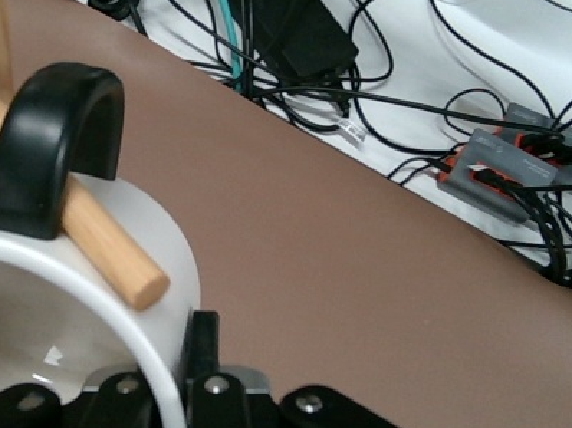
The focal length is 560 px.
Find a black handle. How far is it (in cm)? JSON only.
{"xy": [63, 122], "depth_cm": 11.5}
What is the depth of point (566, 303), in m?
0.533
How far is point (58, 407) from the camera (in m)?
0.113
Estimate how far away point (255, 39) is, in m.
0.563
